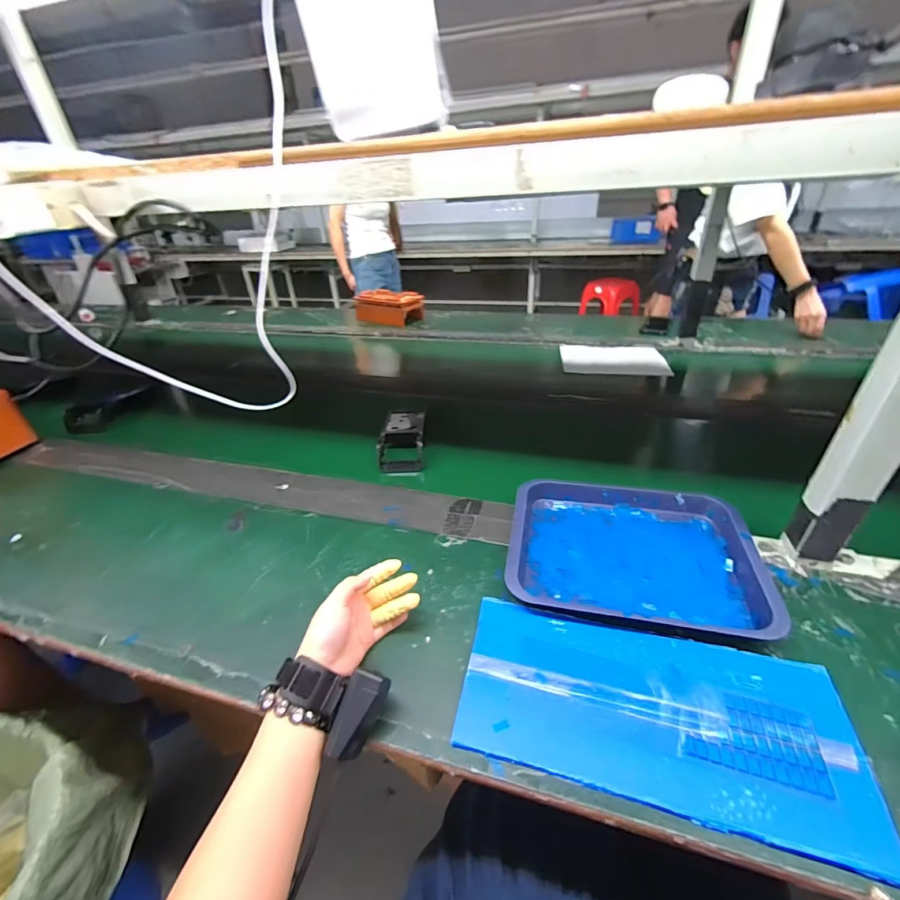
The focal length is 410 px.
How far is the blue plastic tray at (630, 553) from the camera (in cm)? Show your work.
Endpoints: (504, 567), (789, 613)
True size ≈ 35.9 cm
Apparent size = sqrt((789 - 504)^2 + (613 - 567)^2) = 289 px
Distance = focal length * true size / apparent size = 410 * 35.9 / 289 = 50.9 cm
